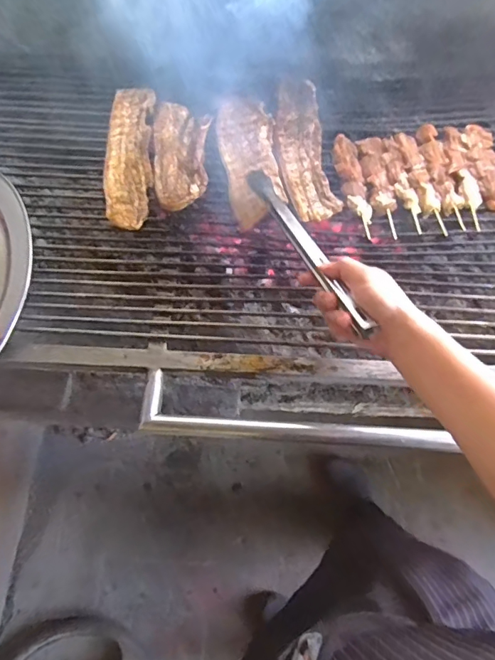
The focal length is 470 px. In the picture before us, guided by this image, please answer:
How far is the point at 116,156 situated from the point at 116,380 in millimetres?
353

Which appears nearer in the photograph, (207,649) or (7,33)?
(7,33)

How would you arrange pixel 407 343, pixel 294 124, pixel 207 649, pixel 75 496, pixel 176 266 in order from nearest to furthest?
pixel 407 343 → pixel 176 266 → pixel 294 124 → pixel 207 649 → pixel 75 496

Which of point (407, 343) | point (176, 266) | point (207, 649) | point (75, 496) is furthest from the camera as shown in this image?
point (75, 496)

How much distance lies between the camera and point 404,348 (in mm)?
474

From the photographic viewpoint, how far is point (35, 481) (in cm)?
139.1

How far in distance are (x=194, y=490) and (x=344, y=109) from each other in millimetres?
1089

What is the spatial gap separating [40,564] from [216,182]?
1226 millimetres

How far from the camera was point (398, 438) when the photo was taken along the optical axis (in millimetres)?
557

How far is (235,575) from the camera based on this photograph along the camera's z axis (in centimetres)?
132.1

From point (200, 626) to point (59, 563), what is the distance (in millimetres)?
440

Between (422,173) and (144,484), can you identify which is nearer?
(422,173)

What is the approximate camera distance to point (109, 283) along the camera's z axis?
0.65 m

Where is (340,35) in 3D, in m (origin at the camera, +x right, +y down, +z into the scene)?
(0.153, -0.485, 0.772)

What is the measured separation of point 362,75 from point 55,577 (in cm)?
146.3

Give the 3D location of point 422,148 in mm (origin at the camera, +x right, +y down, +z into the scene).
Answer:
(271, -281, 727)

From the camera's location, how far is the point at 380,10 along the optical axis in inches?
29.10

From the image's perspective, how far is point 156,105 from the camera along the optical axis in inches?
31.04

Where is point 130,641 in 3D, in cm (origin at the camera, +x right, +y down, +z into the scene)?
(-31.5, 84.0, 126.0)

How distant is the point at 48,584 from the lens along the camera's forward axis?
132.8cm

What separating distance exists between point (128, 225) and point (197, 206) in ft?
0.35

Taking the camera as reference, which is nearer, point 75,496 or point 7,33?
point 7,33

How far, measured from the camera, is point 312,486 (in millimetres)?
1374
